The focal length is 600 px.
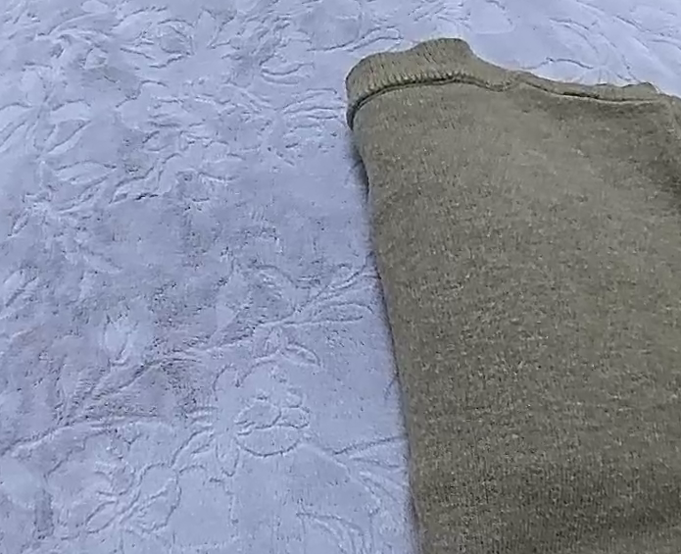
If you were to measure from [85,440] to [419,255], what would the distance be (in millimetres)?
165

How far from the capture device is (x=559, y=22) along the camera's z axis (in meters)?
0.339

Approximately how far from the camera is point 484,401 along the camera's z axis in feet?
0.686

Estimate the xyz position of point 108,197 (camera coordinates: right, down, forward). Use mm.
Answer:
(-122, -47, 306)

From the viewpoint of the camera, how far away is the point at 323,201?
11.62 inches

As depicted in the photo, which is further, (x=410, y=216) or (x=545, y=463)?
(x=410, y=216)

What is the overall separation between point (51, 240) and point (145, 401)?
0.112 m

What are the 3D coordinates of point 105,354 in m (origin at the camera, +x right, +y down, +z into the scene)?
(-0.109, 0.032, 0.264)

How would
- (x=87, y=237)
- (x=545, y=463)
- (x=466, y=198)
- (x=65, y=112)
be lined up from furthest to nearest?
(x=65, y=112), (x=87, y=237), (x=466, y=198), (x=545, y=463)

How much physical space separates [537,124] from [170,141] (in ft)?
0.618

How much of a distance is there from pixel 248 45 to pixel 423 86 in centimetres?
13.4

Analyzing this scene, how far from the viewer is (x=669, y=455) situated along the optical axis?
0.627 ft

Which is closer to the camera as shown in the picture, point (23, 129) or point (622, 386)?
point (622, 386)

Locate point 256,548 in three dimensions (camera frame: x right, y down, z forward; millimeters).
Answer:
(-35, 106, 221)

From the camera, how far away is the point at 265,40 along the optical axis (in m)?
0.351

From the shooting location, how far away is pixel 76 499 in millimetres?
234

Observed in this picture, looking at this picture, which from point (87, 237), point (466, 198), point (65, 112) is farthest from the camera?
point (65, 112)

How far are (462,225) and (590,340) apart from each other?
66 mm

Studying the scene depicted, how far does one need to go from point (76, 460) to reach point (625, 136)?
291mm

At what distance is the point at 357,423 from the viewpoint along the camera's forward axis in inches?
9.65

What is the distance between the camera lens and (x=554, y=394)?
0.205m

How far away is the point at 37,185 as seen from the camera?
0.319 metres

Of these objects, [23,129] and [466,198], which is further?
[23,129]
